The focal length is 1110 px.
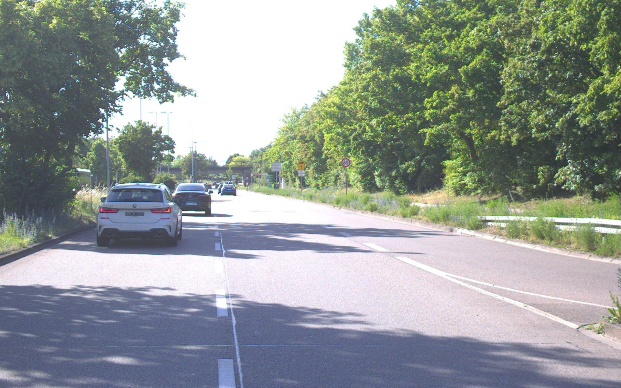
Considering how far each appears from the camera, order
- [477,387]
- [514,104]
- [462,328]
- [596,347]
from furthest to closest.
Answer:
[514,104]
[462,328]
[596,347]
[477,387]

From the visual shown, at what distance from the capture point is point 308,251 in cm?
2408

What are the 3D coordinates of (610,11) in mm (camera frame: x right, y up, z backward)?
(8438, 4948, -30961)

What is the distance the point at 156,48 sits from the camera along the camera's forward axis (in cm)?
4365

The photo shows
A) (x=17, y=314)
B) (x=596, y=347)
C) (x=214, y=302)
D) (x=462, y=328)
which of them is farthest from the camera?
(x=214, y=302)

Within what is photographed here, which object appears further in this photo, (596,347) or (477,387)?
(596,347)

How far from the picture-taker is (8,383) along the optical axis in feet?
26.9

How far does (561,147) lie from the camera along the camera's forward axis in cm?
4330

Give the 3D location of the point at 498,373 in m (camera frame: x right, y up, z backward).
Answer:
(1.51, -1.45, -8.83)

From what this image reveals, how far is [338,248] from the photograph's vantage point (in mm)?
25285

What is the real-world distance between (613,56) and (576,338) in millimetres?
21778

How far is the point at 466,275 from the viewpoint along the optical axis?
1851 centimetres

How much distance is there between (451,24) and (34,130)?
24784 millimetres

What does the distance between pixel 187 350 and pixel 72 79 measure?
2350 centimetres

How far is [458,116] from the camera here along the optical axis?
47130 millimetres

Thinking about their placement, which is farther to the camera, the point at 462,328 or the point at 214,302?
the point at 214,302

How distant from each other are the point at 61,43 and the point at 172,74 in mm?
12222

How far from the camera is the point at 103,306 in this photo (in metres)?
13.3

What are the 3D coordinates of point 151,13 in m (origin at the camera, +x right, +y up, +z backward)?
(-6.40, 7.15, -45.13)

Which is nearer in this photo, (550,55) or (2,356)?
(2,356)

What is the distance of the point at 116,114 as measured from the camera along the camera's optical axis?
34969 millimetres

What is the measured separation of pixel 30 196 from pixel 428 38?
2731cm

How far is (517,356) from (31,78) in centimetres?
2462
